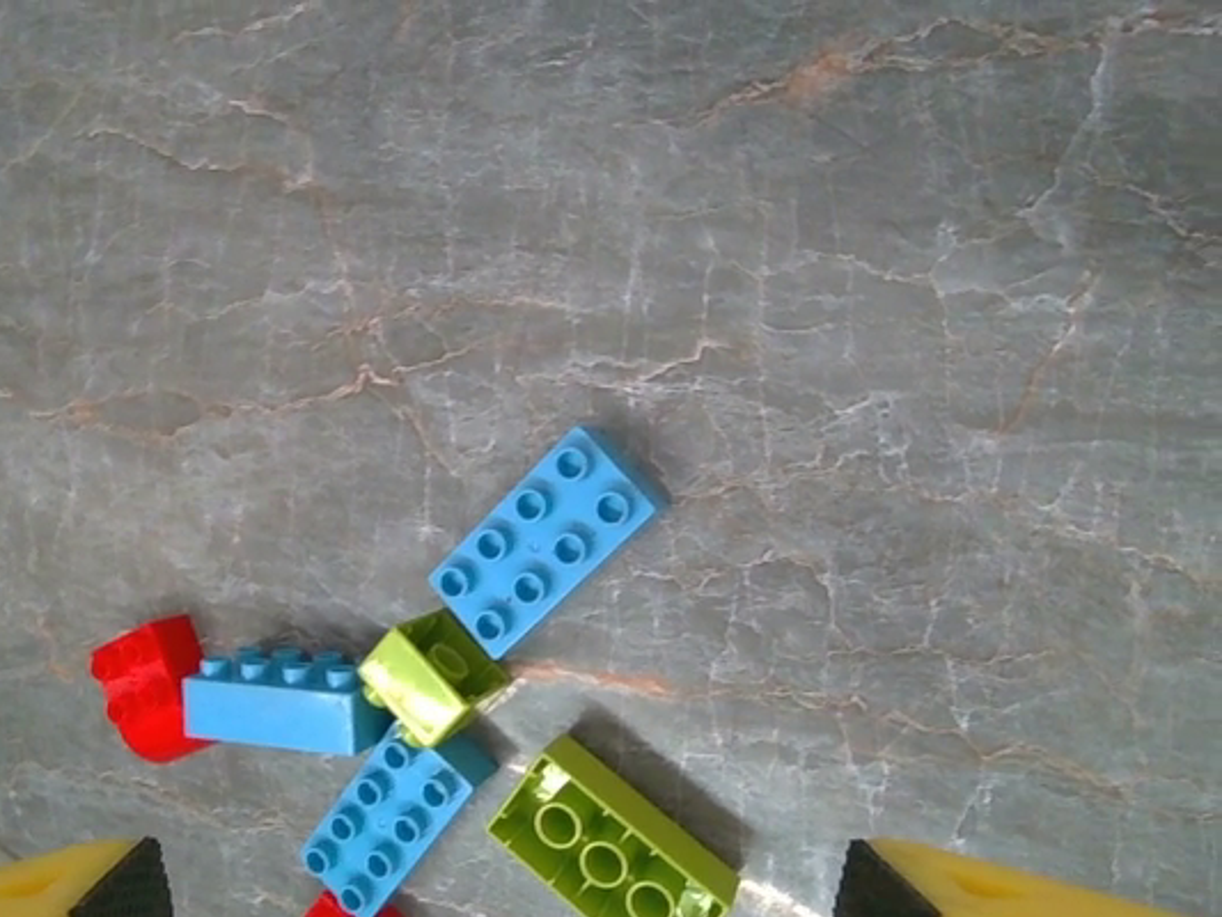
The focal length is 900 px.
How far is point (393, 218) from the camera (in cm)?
27.7
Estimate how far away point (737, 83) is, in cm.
23.4
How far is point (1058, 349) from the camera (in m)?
0.211
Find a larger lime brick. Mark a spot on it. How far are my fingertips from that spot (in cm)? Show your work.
Where the fingertips would meet: at (501, 879), depth ≈ 9.3 cm
Larger lime brick: at (608, 856), depth ≈ 25.3 cm
Forward = object depth − fingertip depth = 25.3 − 9.3 = 16.0 cm
Right of the fingertips ≈ 3.1 cm
Down from the fingertips ≈ 5.3 cm
Distance = √(forward² + right² + down²) = √(16.0² + 3.1² + 5.3²) = 17.1 cm
